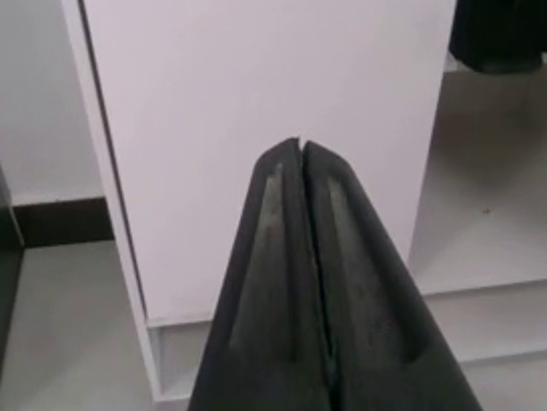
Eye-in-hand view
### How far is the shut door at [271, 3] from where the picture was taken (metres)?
0.442

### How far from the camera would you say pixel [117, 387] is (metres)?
0.757

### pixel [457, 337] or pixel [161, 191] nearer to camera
pixel [161, 191]

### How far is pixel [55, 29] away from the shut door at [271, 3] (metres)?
0.379

